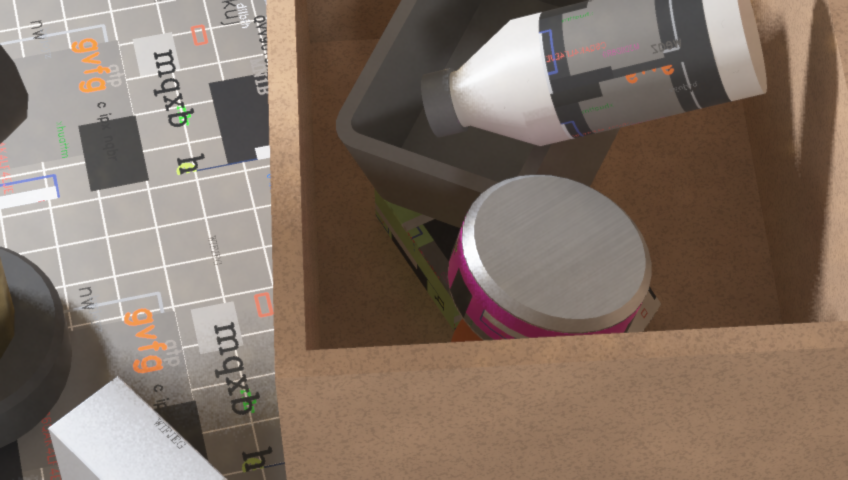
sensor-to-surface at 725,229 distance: 1229 millimeters
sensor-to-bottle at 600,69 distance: 1029 millimeters
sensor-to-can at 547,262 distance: 1003 millimeters
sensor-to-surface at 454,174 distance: 1092 millimeters
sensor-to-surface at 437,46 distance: 1175 millimeters
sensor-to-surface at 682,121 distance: 1274 millimeters
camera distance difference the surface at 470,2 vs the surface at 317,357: 267 millimeters
